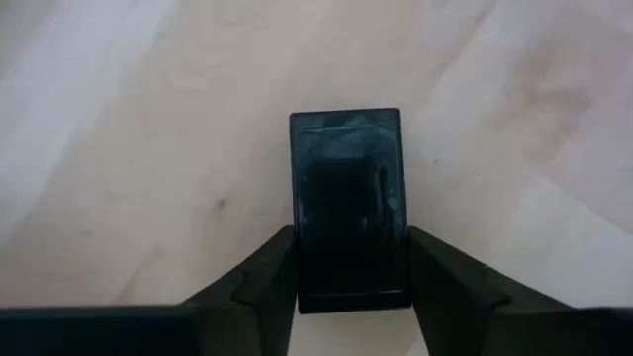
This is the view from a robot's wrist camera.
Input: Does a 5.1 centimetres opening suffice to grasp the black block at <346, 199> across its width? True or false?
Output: True
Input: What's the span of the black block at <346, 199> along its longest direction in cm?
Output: Roughly 6.1 centimetres.
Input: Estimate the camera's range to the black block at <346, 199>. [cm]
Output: Somewhere near 9.6 centimetres.
